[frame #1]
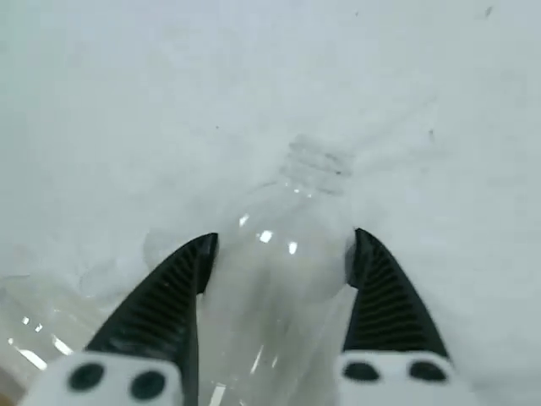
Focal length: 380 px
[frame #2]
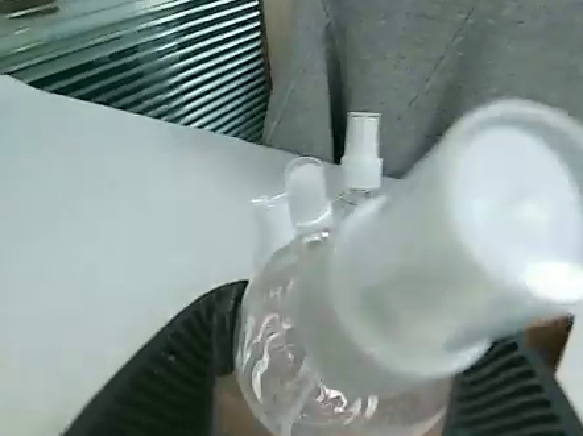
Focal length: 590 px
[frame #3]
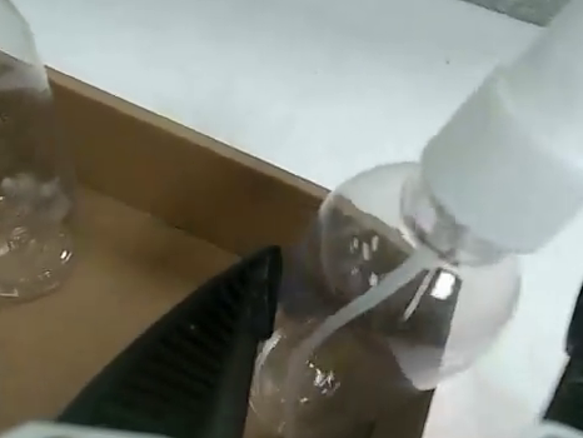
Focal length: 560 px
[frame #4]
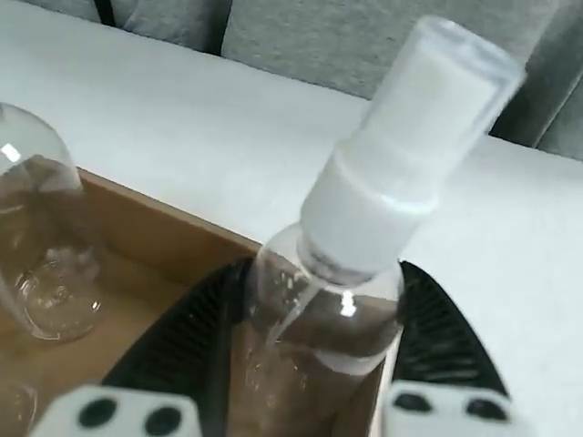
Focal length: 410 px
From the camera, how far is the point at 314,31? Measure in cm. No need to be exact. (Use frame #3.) 30 centimetres
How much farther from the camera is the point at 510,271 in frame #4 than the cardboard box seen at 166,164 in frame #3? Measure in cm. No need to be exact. 6 centimetres
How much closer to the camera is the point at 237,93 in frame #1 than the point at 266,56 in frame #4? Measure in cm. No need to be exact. 19 centimetres
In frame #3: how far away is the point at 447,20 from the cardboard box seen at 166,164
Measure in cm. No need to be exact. 22 centimetres
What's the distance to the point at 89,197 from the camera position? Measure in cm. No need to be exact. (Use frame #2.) 56 centimetres
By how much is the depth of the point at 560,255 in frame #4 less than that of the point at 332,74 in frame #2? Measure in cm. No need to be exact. 31 centimetres
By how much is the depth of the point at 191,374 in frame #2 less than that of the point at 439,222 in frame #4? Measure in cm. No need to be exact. 16 centimetres
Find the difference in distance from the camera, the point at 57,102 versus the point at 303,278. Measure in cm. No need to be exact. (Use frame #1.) 3 centimetres
